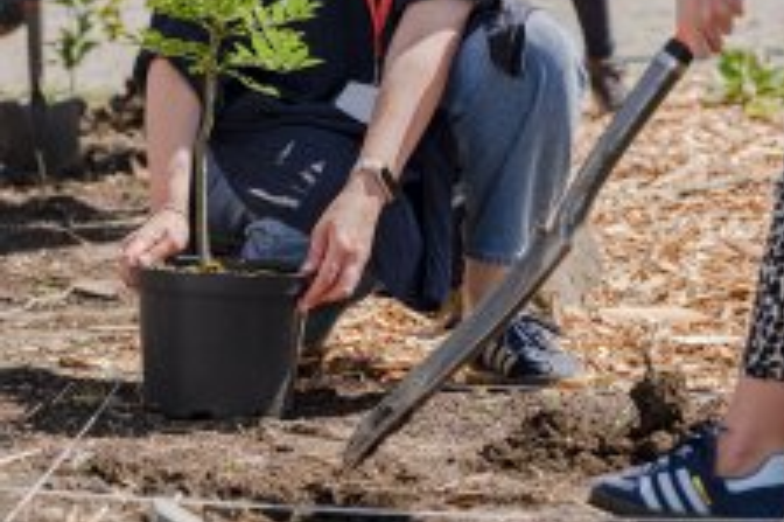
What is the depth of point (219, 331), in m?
4.504
